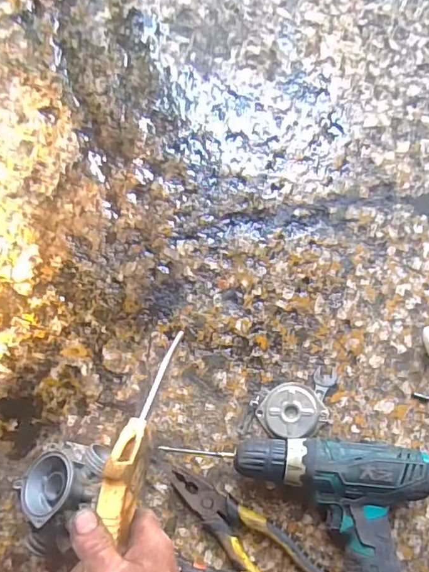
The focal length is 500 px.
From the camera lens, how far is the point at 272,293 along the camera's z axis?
52.3cm

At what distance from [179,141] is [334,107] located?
0.168 m

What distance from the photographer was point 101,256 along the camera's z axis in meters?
0.554

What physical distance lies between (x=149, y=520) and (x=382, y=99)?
0.477 meters

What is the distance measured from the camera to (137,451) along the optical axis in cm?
35.8

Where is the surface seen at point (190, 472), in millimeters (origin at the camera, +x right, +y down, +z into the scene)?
(-25, 187, 477)

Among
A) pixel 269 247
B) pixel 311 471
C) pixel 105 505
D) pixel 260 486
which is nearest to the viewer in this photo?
pixel 105 505

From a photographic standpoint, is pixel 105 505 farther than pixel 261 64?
No

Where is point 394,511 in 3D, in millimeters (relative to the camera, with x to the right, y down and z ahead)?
(181, 228, 454)

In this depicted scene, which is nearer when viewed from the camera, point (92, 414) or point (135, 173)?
point (92, 414)

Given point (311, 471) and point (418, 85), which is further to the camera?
point (418, 85)

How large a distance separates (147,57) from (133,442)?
16.58 inches

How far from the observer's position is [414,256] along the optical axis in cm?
51.2

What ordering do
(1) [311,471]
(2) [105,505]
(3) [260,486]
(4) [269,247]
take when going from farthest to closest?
(4) [269,247] > (3) [260,486] > (1) [311,471] > (2) [105,505]

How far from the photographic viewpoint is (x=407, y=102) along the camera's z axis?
552 millimetres

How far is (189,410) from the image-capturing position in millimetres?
504

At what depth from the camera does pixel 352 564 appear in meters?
0.409

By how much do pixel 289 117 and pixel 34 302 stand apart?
1.092 ft

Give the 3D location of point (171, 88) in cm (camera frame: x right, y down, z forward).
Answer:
(-4.2, -20.0, 58.6)

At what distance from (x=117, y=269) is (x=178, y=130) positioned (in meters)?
0.161

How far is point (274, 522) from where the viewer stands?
1.502 ft

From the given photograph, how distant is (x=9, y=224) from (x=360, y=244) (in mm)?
372

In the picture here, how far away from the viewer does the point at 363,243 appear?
1.717 ft
